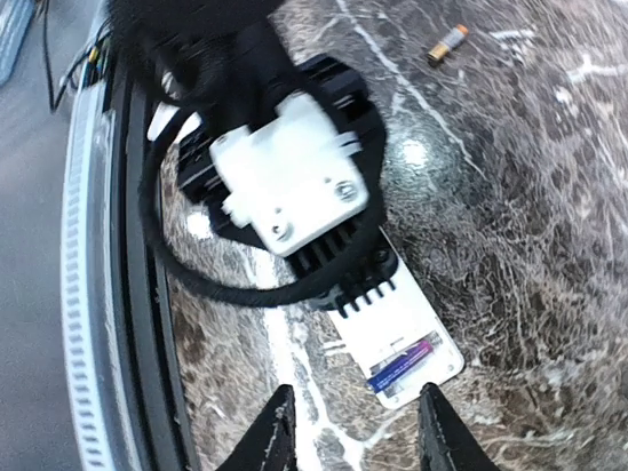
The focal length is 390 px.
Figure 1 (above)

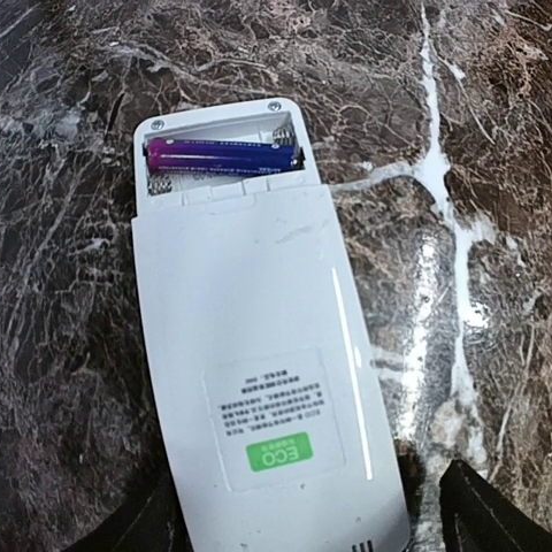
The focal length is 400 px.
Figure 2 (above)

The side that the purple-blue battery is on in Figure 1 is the right.
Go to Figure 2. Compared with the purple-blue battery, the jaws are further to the right in the image.
